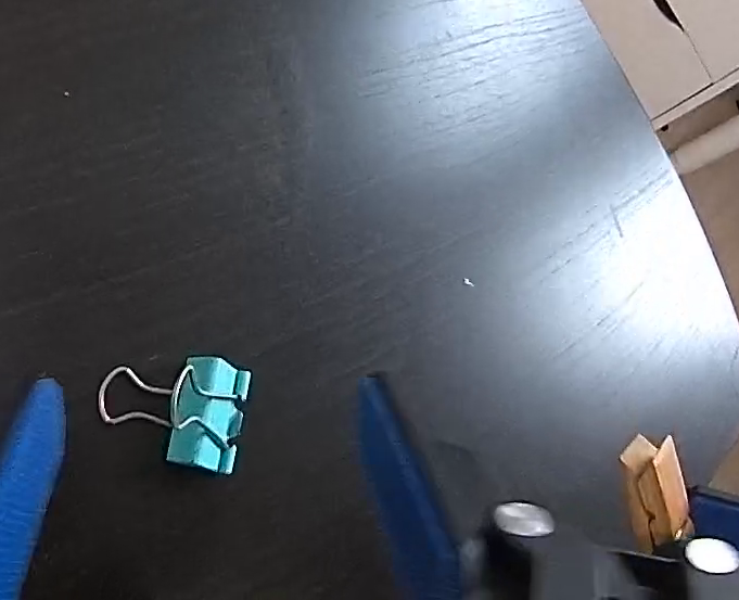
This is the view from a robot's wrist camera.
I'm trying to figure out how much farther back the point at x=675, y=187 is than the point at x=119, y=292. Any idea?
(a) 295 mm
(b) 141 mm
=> b
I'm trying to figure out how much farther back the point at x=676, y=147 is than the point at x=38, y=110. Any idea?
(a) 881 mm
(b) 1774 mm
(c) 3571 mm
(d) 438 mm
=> a
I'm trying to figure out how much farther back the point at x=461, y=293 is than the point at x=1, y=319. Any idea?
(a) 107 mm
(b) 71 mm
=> b
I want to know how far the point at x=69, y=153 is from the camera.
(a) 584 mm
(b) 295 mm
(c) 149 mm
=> c
